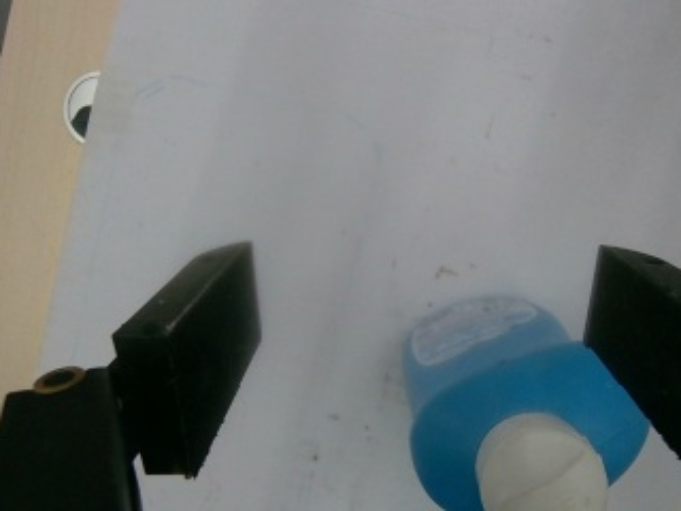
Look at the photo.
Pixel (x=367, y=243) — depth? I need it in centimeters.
About 30.8 cm.
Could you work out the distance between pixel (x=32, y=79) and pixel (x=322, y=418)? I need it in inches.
About 13.1 in.
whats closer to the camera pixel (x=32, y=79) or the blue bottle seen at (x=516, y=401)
The blue bottle seen at (x=516, y=401).
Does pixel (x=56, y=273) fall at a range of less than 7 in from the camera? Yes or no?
No.
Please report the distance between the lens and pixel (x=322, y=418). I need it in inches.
About 12.4 in.
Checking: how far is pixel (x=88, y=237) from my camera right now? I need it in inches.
About 13.3 in.
